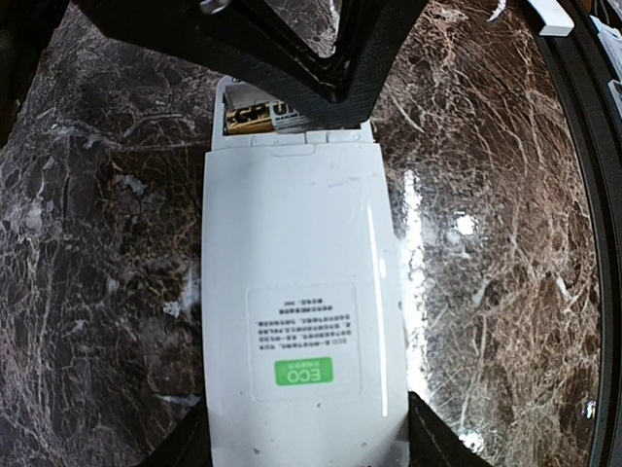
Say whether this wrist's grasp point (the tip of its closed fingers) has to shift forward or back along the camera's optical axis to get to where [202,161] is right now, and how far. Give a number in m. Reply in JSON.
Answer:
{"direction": "forward", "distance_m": 0.022}

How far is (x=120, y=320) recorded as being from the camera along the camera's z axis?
0.10 m

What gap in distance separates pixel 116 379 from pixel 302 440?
0.226 feet

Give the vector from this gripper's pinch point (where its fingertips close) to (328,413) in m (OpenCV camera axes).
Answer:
(0.004, -0.008, -0.015)

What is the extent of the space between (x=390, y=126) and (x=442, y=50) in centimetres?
5.6

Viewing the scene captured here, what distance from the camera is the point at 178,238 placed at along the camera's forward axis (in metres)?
0.11

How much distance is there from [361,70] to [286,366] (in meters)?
0.08

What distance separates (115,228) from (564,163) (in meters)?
0.19

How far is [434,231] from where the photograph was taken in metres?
0.11

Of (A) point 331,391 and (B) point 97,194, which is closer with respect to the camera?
(A) point 331,391

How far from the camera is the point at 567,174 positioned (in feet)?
0.39

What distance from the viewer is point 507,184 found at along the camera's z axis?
0.12 metres

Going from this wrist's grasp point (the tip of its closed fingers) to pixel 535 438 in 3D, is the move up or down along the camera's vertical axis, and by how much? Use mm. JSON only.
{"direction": "down", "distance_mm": 27}

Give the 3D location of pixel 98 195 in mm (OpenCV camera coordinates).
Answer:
(-78, -15, 111)

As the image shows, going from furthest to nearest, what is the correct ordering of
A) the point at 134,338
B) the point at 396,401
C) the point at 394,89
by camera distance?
the point at 394,89, the point at 134,338, the point at 396,401

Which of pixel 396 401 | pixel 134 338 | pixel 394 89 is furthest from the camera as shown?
pixel 394 89

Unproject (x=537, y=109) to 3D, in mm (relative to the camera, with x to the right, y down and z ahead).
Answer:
(112, -60, 124)

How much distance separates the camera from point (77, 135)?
0.12 m

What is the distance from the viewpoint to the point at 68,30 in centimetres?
13.2

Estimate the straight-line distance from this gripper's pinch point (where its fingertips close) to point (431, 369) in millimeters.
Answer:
42

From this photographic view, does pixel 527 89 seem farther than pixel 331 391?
Yes

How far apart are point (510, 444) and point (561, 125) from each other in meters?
0.14

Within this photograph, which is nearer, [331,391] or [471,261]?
[331,391]

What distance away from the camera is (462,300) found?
0.10m

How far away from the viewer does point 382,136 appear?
0.12m

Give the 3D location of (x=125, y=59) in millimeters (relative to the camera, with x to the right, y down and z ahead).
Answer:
(-82, -81, 125)

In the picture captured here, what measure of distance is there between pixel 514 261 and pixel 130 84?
173 millimetres
